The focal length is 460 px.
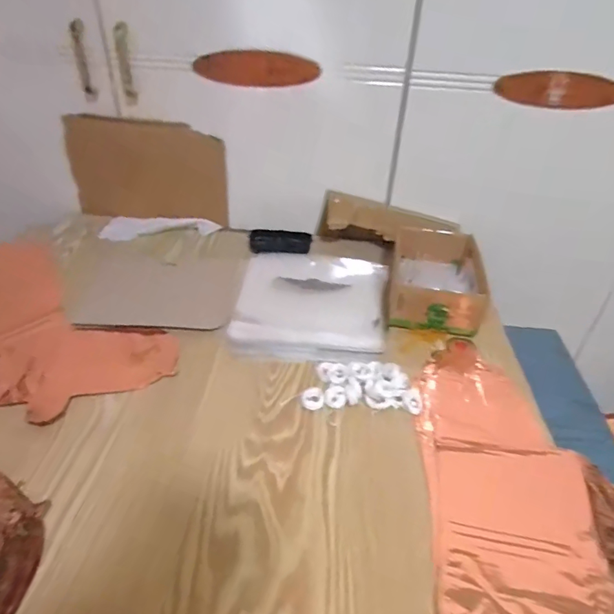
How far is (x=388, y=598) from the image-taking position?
38.1 centimetres

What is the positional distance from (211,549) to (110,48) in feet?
2.413

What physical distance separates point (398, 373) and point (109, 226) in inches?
22.79

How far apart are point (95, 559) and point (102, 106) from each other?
2.289ft

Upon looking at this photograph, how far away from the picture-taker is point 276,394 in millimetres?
554

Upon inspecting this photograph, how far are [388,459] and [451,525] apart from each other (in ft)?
0.284

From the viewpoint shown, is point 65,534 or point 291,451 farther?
point 291,451

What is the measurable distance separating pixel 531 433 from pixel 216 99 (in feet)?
2.246

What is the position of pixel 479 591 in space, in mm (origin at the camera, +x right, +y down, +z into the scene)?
(144, 237, 386)

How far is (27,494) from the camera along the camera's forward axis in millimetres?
439

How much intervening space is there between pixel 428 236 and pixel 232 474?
0.500m

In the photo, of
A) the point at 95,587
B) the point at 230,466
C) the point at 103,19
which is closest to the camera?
the point at 95,587

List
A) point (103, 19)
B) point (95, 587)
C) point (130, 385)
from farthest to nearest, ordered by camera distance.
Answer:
1. point (103, 19)
2. point (130, 385)
3. point (95, 587)

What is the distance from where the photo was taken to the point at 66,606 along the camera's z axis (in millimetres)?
367

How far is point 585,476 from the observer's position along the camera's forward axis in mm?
486

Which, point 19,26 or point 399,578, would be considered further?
point 19,26

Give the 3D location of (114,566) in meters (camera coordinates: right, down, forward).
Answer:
(-0.164, 0.221, 0.393)

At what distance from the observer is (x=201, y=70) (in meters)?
0.746

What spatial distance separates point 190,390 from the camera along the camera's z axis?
556 mm

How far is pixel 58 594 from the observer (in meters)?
0.373

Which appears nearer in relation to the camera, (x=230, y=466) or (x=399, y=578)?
(x=399, y=578)

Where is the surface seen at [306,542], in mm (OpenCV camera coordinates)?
(-1, 211, 415)

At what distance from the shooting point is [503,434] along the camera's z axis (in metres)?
0.509
